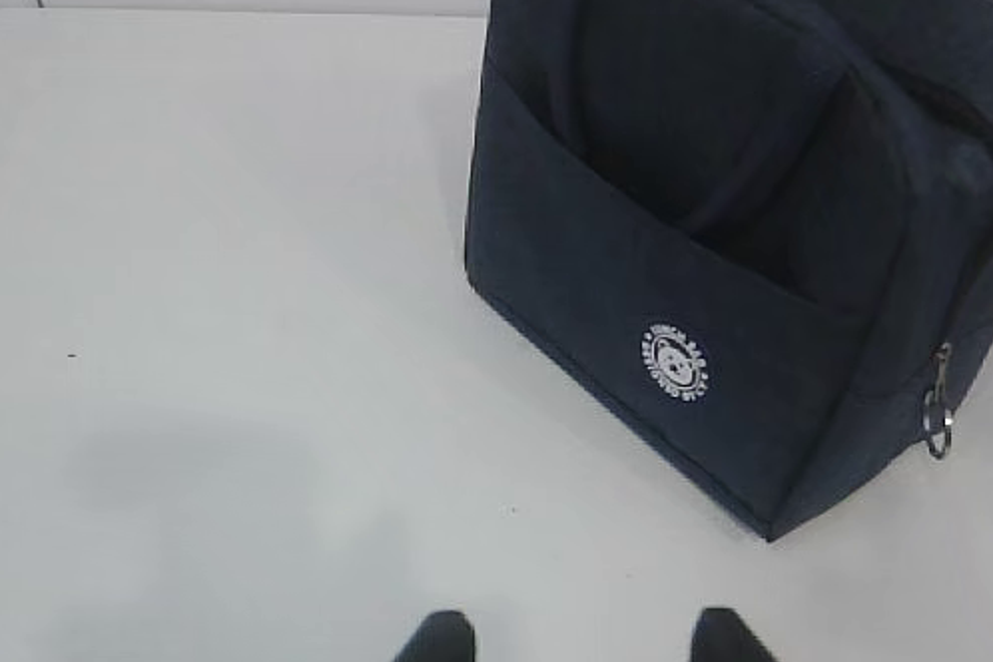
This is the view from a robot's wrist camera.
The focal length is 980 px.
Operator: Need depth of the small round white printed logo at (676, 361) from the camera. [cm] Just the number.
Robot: 38.1
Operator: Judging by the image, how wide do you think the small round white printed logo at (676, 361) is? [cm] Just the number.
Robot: 3.4
